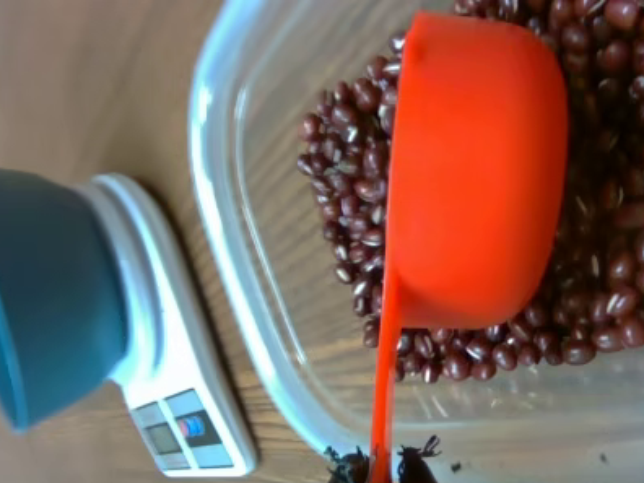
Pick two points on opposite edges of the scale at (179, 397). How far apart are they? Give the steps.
Actual size ≈ 21.1 cm
Edge pixels: (93, 177), (206, 475)
Apparent size = √((206 − 93)² + (475 − 177)²) = 319 px
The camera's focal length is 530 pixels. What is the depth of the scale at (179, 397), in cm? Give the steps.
Distance from the camera = focal length × actual size / apparent size = 530 × 21.1 / 319 = 35.1 cm
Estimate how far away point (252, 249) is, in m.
0.280
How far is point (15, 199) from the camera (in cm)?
28.1
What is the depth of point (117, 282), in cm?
31.1
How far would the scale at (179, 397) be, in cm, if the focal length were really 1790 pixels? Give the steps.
Distance from the camera = focal length × actual size / apparent size = 1790 × 21.1 / 319 = 118.4 cm
